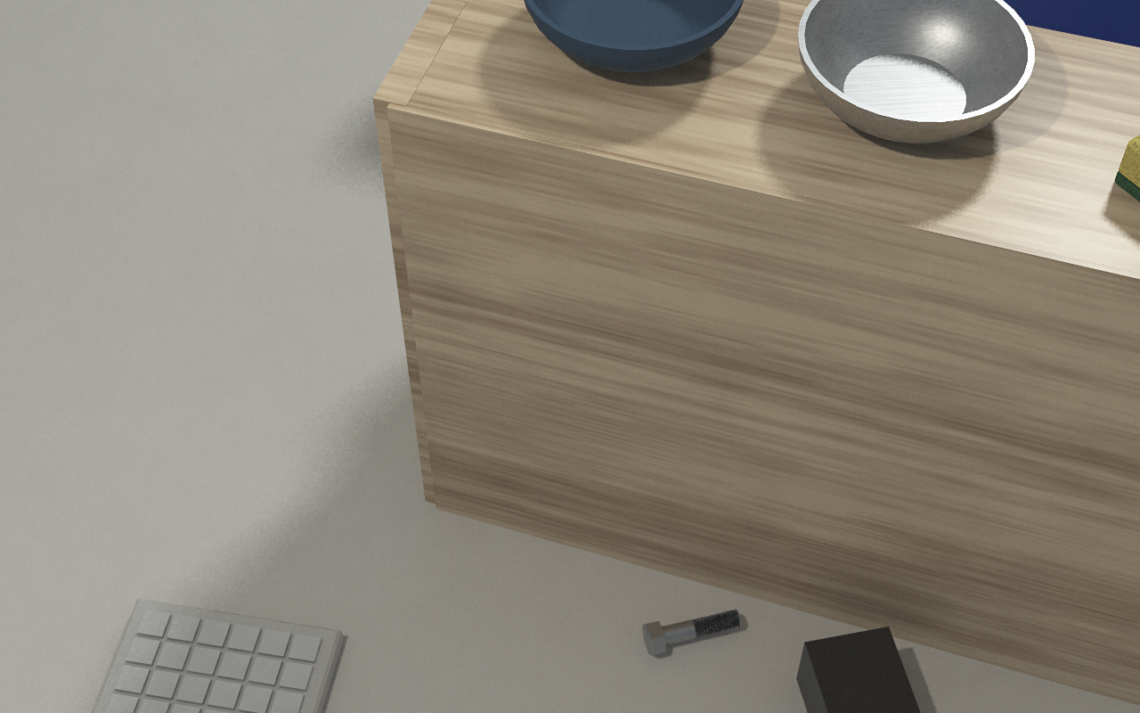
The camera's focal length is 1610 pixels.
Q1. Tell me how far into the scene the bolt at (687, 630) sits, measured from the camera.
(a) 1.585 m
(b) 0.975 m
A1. (b) 0.975 m

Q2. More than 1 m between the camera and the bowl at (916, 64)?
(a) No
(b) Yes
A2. (a) No

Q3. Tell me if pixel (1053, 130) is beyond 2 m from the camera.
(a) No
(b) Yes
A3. (a) No

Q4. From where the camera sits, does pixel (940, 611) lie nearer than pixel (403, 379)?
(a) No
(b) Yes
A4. (b) Yes

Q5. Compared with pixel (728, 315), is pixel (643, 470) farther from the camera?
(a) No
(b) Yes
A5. (b) Yes

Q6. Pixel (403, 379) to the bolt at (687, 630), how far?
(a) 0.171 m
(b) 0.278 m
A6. (b) 0.278 m

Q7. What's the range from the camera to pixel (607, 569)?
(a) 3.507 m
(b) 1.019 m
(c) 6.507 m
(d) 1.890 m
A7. (b) 1.019 m

